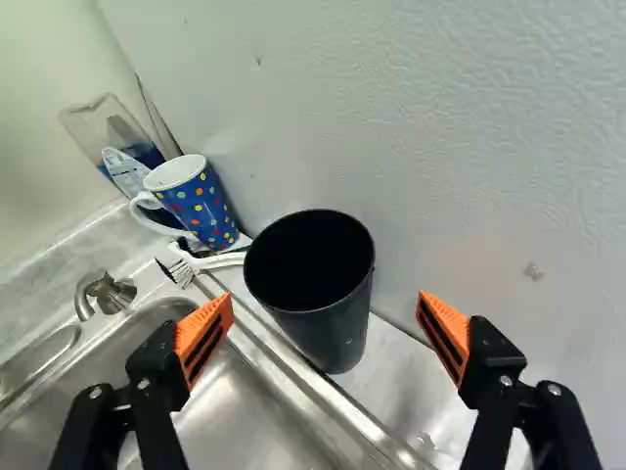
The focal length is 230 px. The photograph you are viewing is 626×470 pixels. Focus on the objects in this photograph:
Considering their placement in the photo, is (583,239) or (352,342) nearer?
(583,239)

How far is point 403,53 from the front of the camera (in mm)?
107

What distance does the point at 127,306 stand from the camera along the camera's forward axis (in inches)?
14.42

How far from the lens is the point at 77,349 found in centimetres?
32.8

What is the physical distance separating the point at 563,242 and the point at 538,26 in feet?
0.308

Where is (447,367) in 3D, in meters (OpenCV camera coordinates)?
(0.074, 0.072, 0.136)

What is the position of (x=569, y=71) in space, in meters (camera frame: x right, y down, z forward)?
(0.087, -0.060, 0.078)

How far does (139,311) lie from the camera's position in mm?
361

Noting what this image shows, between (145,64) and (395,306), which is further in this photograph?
(145,64)

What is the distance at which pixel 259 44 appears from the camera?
0.509ft

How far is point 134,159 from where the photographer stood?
1.104 ft

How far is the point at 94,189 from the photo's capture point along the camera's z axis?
0.380 m

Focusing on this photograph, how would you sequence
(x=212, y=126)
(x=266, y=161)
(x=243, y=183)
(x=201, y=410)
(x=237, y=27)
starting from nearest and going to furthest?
(x=237, y=27), (x=266, y=161), (x=212, y=126), (x=243, y=183), (x=201, y=410)

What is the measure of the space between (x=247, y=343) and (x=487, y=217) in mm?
289

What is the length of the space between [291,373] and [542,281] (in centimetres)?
24.4

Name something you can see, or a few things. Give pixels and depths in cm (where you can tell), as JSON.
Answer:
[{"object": "brush", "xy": [217, 261], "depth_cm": 36.9}, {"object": "black cup", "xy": [327, 337], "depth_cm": 16.2}, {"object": "dotted blue mug", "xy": [201, 206], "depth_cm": 34.3}, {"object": "clear container", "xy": [94, 128]}]

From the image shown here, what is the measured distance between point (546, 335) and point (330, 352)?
0.497 ft

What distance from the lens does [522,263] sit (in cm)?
13.3
